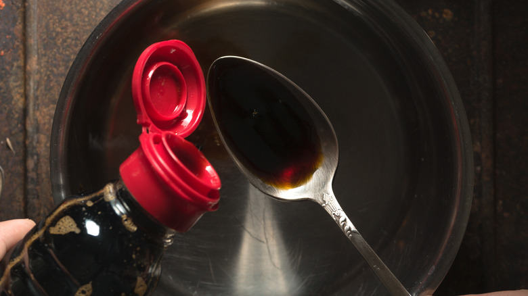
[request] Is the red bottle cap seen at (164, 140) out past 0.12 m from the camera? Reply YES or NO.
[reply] YES
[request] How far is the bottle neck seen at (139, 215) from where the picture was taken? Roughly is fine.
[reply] 0.19 m
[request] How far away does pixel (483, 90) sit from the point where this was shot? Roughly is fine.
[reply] 0.29 m
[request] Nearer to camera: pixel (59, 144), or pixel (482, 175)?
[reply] Pixel (59, 144)
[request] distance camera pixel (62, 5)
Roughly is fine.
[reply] 0.28 m
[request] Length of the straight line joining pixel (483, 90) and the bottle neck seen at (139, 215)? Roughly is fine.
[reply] 0.19 m
